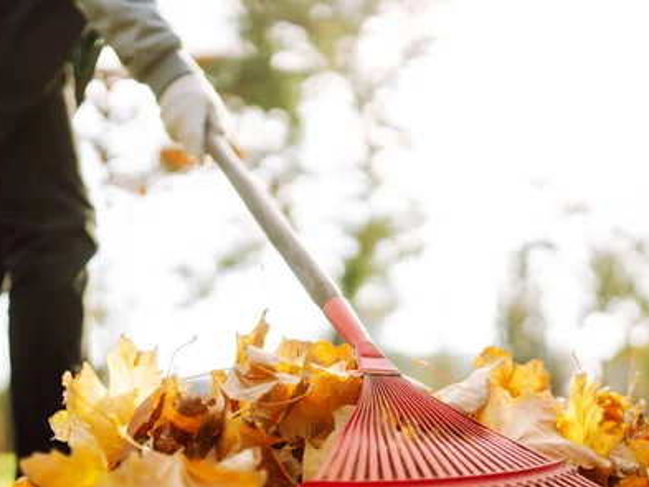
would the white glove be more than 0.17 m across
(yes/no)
no
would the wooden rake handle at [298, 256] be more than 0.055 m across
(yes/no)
no
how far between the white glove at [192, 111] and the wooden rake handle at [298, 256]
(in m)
0.32
